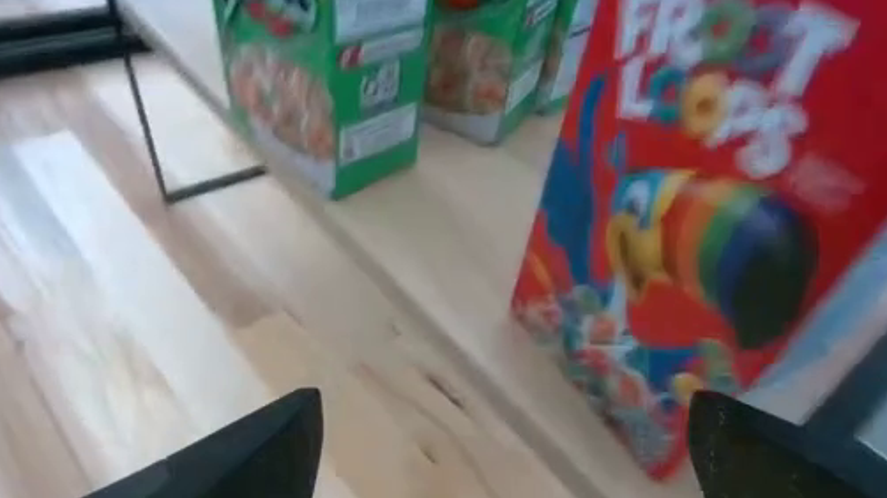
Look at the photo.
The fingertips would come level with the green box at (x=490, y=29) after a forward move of 15.5 cm.
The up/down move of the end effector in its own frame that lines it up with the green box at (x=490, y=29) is 8.4 cm up.
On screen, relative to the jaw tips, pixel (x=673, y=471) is lower.
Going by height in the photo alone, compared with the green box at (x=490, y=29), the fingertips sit lower.
